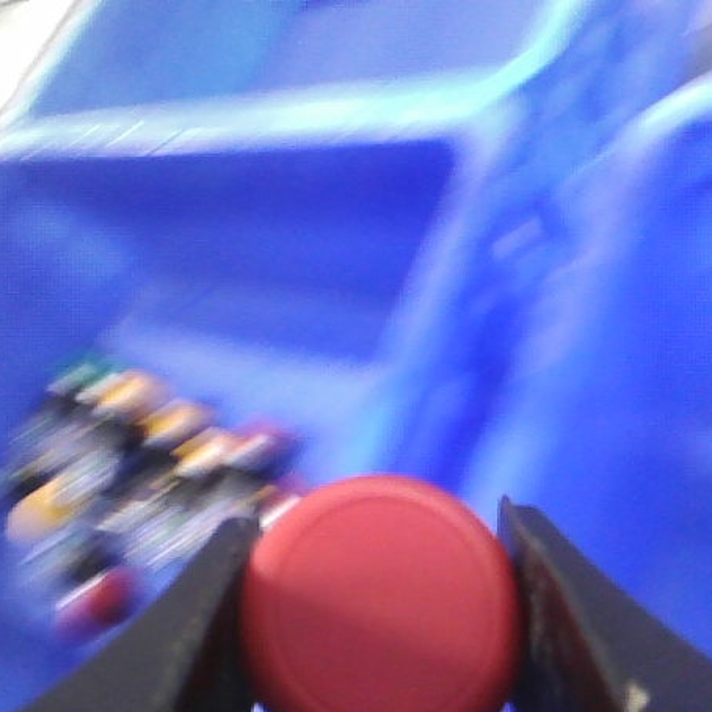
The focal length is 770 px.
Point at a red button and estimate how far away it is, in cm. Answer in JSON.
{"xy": [381, 607], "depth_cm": 9.8}
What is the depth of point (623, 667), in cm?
7.3
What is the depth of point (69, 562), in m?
0.490
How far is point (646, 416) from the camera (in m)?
0.303
